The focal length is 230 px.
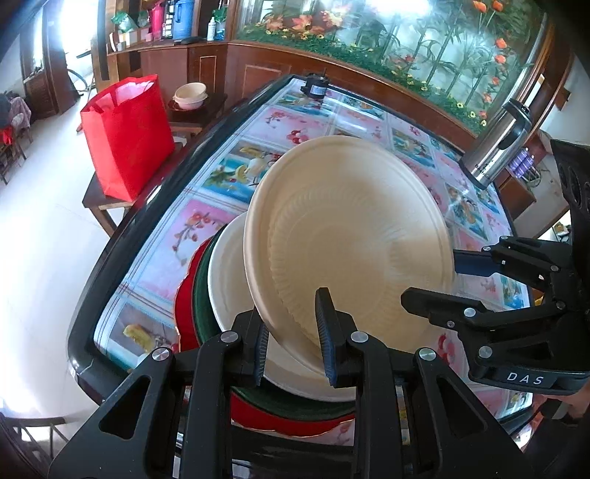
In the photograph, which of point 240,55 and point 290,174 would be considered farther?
point 240,55

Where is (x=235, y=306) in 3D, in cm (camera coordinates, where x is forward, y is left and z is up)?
(12.6, 3.3, -3.8)

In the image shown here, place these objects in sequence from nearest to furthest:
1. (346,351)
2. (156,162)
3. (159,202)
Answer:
1. (346,351)
2. (159,202)
3. (156,162)

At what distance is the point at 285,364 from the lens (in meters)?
0.118

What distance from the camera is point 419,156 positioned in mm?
466

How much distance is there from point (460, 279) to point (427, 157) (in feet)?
1.110

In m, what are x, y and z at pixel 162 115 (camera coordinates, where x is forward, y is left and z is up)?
(0.489, 0.361, 0.349)

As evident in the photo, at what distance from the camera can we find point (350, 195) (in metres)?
0.154

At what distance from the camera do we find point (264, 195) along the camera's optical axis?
0.105 m

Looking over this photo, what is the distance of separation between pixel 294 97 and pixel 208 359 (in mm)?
577

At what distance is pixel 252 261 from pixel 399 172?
125 millimetres

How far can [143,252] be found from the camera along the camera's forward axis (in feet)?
0.698

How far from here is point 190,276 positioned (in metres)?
0.165

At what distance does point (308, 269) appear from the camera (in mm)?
139

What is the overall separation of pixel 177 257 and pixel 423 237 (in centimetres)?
23.3

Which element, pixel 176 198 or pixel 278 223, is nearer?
pixel 278 223

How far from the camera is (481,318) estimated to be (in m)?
0.078

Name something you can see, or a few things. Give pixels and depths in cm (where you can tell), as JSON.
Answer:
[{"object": "red plate", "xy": [184, 306], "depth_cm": 15.3}, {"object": "steel thermos", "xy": [498, 147]}, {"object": "cream ribbed plate", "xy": [350, 236], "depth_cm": 15.5}, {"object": "red bag", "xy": [125, 136], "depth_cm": 38.9}, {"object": "white plate", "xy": [229, 291], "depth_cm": 12.8}, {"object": "green plate", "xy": [201, 295]}]
